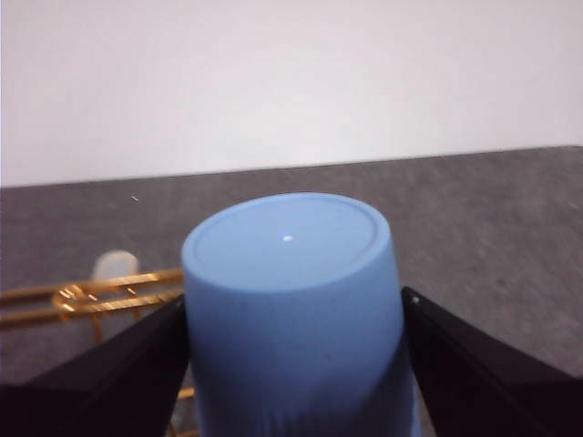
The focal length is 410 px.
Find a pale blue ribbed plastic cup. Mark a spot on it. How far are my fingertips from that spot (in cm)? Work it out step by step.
Where the fingertips would meet: at (298, 302), depth ≈ 13.3 cm
Pale blue ribbed plastic cup: at (294, 311), depth ≈ 9.2 cm
Forward = object depth − fingertip depth = 9.2 − 13.3 = -4.1 cm
Right of the fingertips ≈ -0.1 cm
Down from the fingertips ≈ -0.6 cm
Distance = √(forward² + right² + down²) = √((-4.1)² + (-0.1)² + (-0.6)²) = 4.1 cm
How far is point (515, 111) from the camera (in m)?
0.650
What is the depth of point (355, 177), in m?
0.617
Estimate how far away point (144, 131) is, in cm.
57.2
